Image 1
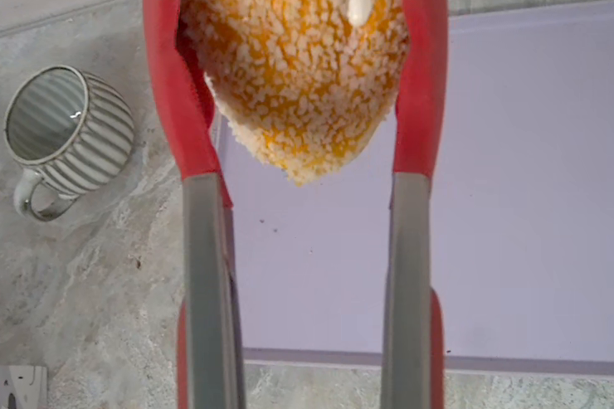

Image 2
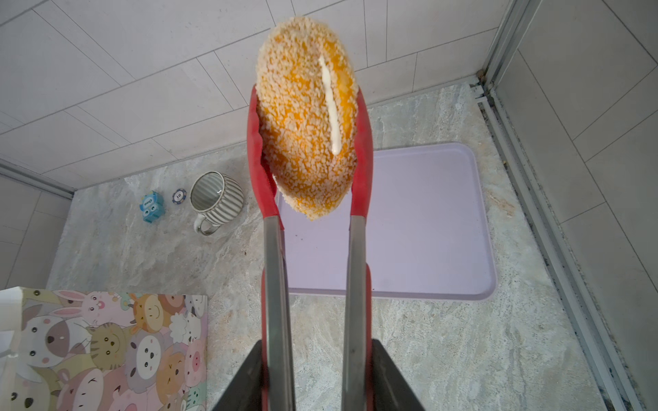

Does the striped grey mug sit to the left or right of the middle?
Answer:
Left
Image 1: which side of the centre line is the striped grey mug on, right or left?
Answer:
Left
